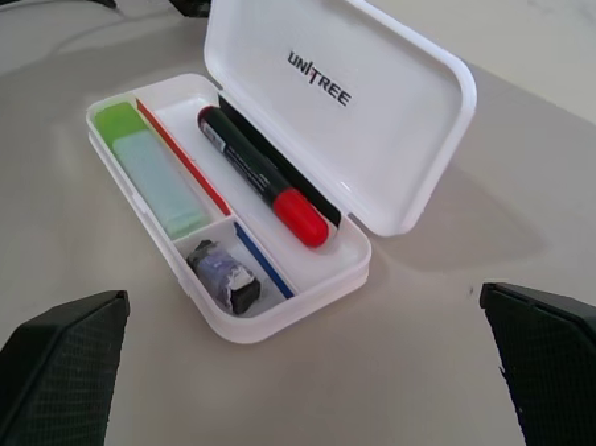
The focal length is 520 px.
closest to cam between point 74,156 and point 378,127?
Point 378,127 is closer.
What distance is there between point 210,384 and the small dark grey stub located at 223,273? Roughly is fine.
Approximately 53 mm.
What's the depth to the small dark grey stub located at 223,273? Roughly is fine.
Roughly 250 mm.
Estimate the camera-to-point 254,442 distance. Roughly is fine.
It's roughly 211 mm from the lens.
